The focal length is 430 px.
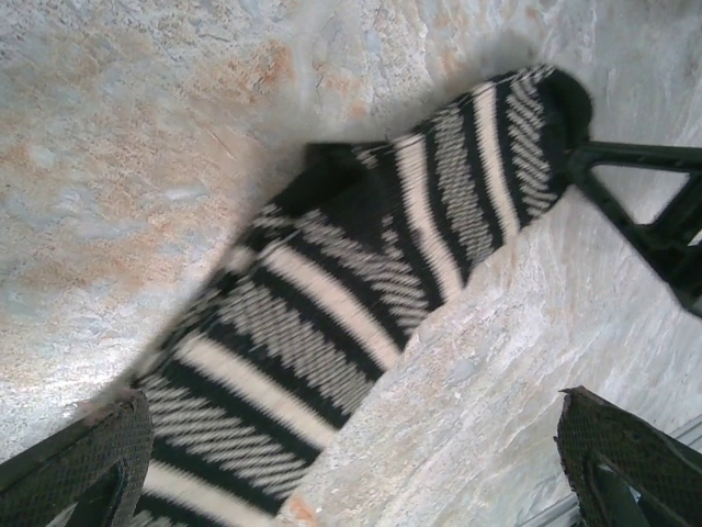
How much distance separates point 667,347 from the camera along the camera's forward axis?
42.8 centimetres

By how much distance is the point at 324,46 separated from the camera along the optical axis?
14.5cm

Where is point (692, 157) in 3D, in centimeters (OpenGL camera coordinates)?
(15.7, 4.9, -19.5)

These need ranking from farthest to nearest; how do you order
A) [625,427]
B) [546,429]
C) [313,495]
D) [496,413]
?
[546,429] → [496,413] → [313,495] → [625,427]

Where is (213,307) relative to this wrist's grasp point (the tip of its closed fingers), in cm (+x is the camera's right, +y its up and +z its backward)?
(-4.7, 1.9, -4.7)

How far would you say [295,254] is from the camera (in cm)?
15.2

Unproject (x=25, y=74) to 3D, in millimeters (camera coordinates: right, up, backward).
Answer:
(-80, 47, -105)

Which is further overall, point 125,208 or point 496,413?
point 496,413

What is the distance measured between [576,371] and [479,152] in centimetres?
21.8

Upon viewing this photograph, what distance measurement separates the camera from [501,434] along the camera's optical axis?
0.931ft

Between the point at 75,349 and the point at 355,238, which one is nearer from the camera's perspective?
the point at 75,349

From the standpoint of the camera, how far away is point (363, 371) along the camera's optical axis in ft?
0.601

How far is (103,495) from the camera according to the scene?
3.22 inches

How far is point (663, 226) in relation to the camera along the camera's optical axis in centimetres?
21.5

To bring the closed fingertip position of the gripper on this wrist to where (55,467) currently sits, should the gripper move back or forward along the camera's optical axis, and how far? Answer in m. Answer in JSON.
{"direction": "back", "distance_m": 0.030}

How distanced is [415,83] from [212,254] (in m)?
0.103

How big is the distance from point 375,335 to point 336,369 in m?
0.022

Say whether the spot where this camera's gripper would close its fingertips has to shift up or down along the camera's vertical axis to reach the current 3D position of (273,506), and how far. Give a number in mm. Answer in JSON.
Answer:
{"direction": "down", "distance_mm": 67}

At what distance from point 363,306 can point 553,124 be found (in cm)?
13.4

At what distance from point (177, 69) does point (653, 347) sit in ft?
1.513

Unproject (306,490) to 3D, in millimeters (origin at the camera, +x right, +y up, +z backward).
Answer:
(-20, -103, -196)

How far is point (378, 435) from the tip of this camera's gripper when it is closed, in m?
0.130

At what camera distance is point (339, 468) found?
0.669 ft

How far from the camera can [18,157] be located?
4.24 inches

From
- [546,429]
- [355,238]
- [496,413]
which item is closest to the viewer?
[355,238]

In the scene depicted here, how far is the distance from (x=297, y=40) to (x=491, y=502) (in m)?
0.313
